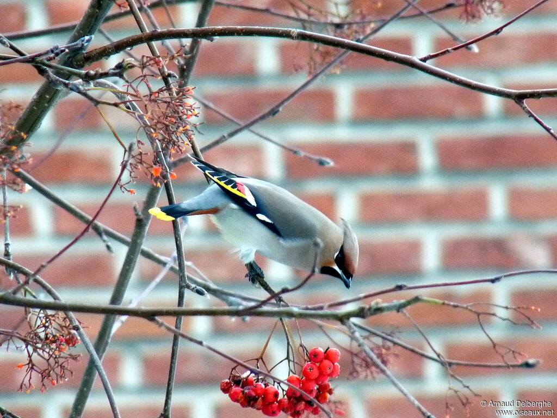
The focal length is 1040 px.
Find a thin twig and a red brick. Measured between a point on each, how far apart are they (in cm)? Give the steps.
Thin twig: at (447, 361), depth ≈ 95.0 cm
Red brick: at (354, 159), depth ≈ 159.3 cm
Difference in the image plane ≈ 21.7 cm
Depth difference = 159.3 - 95.0 = 64.3 cm
Straight-line distance = √(difference in the image plane² + depth difference²) = √(21.7² + 64.3²) = 67.9 cm
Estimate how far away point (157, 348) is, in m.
1.613
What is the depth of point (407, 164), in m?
1.594
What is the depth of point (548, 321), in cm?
161.0
